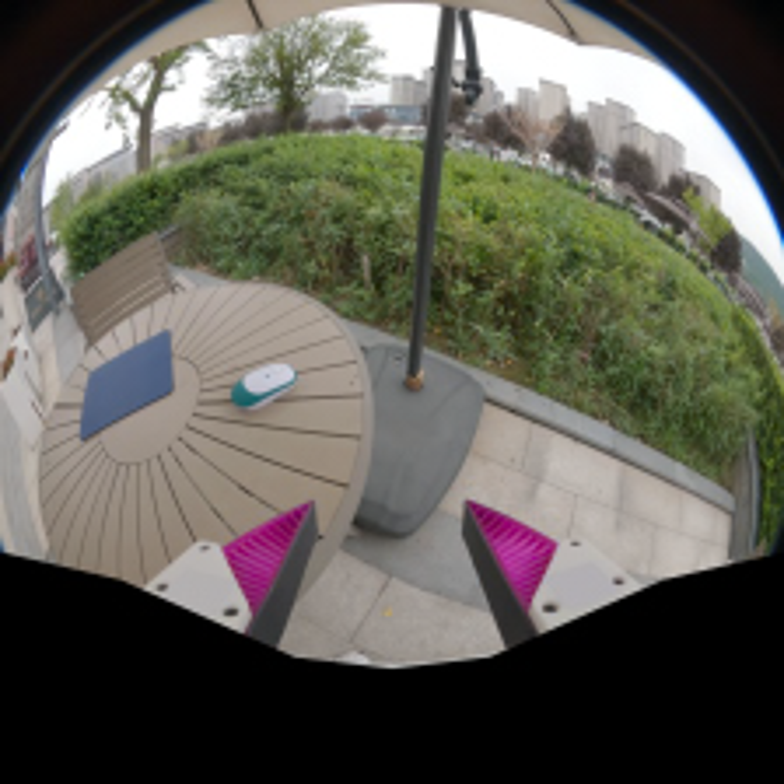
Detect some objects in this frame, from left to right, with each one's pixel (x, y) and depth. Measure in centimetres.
- white and teal mouse: [264, 386], 41.4 cm
- gray umbrella base: [421, 439], 115.7 cm

